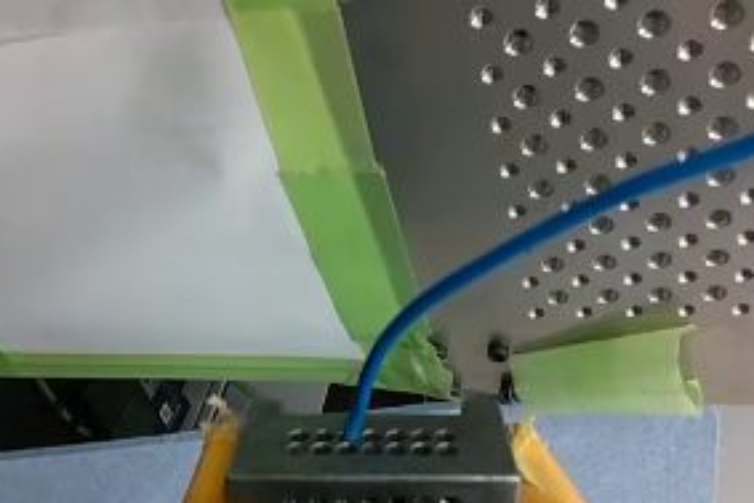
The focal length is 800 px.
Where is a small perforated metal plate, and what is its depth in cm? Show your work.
Position in the image: (377, 472)
Edges: (230, 471), (515, 467)
Span in the image = sqrt((515 - 230)**2 + (471 - 467)**2) = 285 px
True span ~ 3.9 cm
Distance = focal length * true span / span in the image = 800 * 3.9 / 285 = 10.9 cm
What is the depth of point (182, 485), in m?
0.469
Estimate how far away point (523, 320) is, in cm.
35.9
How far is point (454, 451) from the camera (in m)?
0.115
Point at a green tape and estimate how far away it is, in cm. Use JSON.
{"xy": [323, 174], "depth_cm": 31.7}
